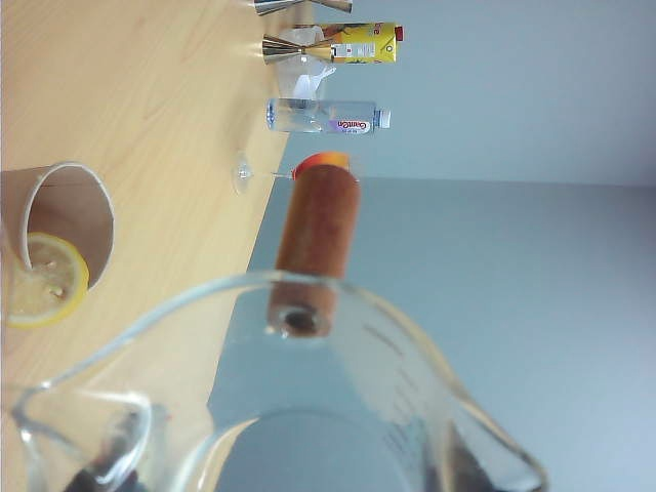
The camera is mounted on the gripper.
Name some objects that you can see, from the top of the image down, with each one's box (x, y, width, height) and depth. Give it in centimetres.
- yellow juice carton: [317, 23, 86, 41], 104.3 cm
- white plastic bag: [276, 26, 60, 73], 95.5 cm
- metal jigger: [262, 35, 71, 30], 87.3 cm
- clear plastic water bottle: [266, 98, 125, 37], 88.0 cm
- paper cup: [1, 162, 113, 126], 29.0 cm
- lemon slice: [8, 233, 81, 95], 24.1 cm

